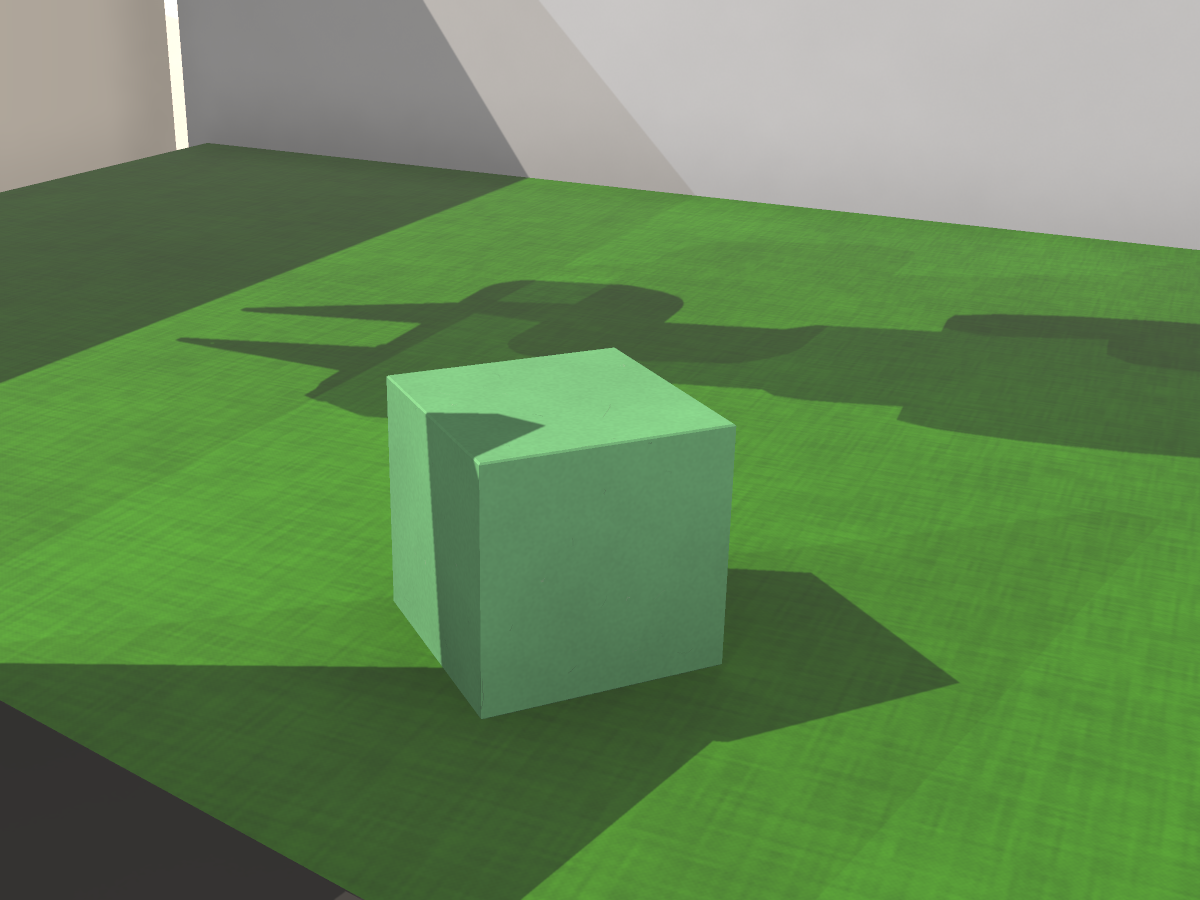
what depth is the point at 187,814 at I'd estimate 201 mm.
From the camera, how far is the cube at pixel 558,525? Estimated at 241 mm.
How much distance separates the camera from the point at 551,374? That's 272 mm.
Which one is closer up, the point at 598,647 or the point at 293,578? the point at 598,647
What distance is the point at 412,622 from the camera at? The point at 412,622 sits about 276 mm away.
